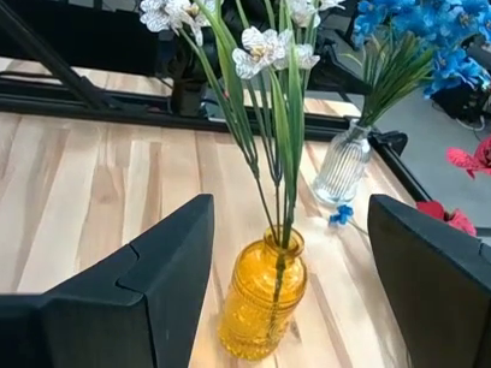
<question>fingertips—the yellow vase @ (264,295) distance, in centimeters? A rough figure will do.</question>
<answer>approx. 23 centimeters</answer>
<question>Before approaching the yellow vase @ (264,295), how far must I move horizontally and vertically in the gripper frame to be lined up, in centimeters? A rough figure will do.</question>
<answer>left 1 centimeter, then down 17 centimeters</answer>
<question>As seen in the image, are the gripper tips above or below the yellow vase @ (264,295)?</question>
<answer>above</answer>
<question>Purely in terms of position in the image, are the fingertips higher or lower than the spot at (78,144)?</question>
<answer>lower</answer>
